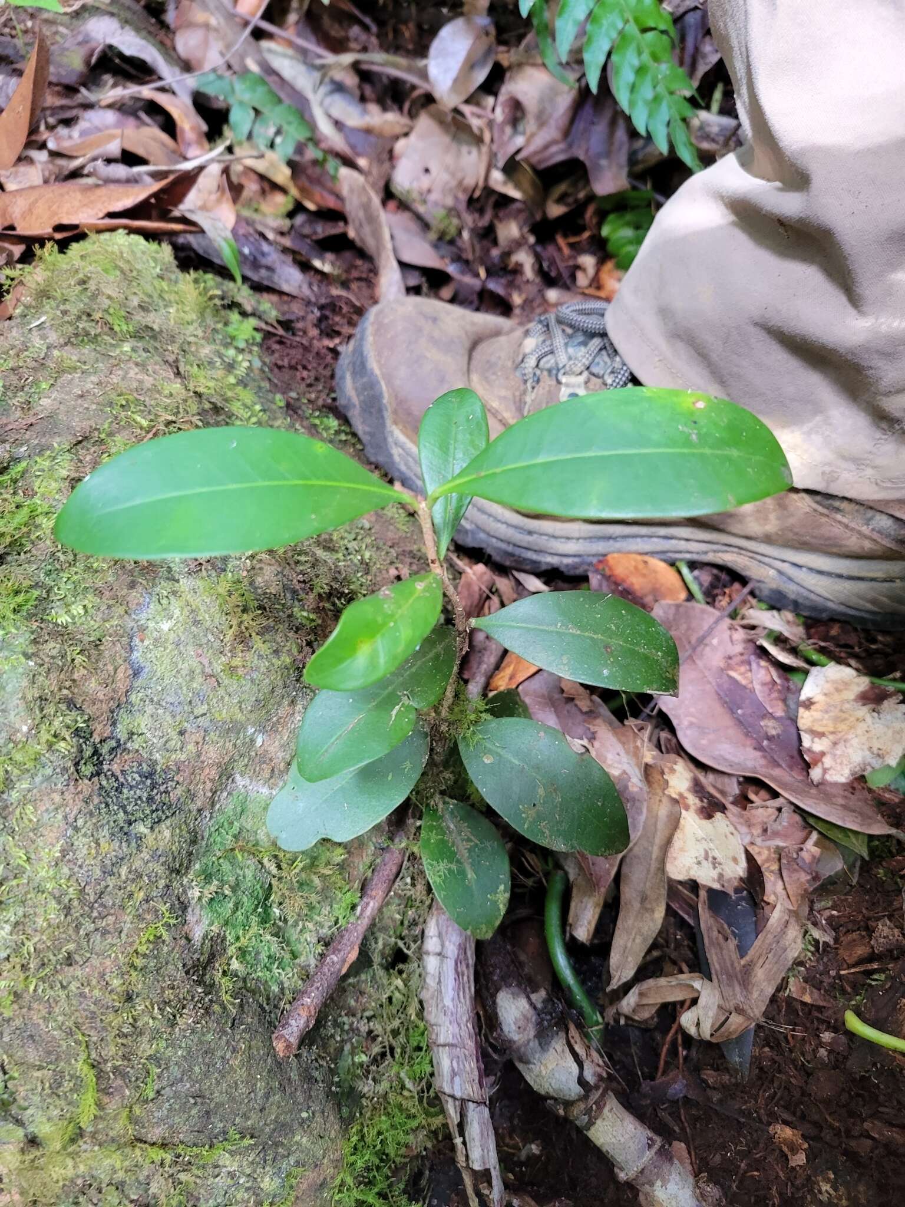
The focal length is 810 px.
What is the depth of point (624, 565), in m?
0.537
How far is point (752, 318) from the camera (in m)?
0.425
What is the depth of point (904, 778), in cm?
44.3
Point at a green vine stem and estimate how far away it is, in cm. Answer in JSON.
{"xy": [562, 953], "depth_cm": 41.4}
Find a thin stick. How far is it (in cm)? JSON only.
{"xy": [340, 952], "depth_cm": 35.8}
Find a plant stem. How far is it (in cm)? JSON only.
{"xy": [450, 595], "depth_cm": 32.3}
